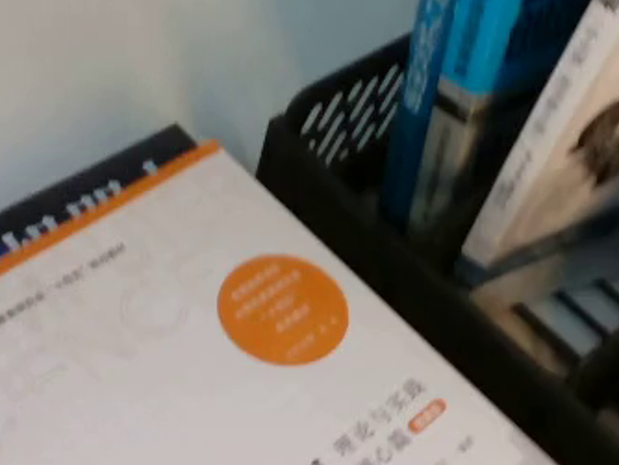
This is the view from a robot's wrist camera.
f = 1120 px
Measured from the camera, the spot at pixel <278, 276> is 449 millimetres away.
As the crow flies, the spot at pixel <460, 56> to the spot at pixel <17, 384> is 212 millimetres.
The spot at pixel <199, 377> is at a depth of 421 millimetres.
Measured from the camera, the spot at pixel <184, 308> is 434 millimetres away.
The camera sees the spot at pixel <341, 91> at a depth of 495 millimetres.
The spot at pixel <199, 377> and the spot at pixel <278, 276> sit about 54 millimetres from each other.
